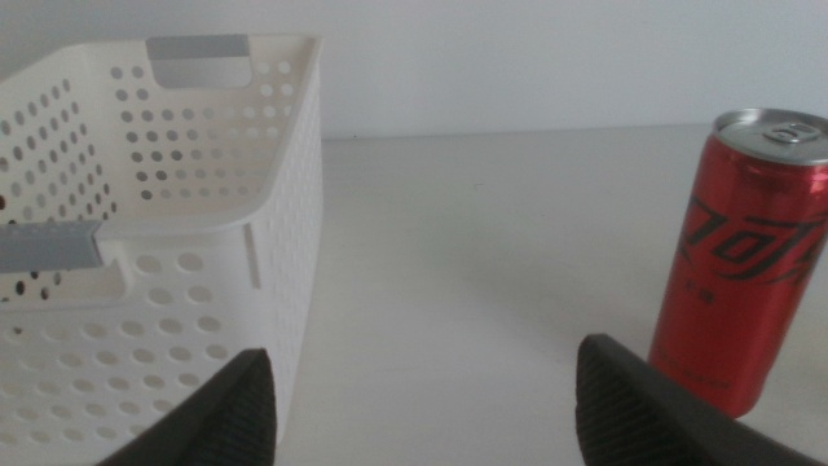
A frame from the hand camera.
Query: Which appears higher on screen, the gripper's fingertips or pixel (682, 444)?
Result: The gripper's fingertips.
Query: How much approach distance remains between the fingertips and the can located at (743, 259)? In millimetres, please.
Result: 111 millimetres.
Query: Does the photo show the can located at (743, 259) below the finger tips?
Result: No.
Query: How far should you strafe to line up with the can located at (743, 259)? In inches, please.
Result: 5 inches to the right.
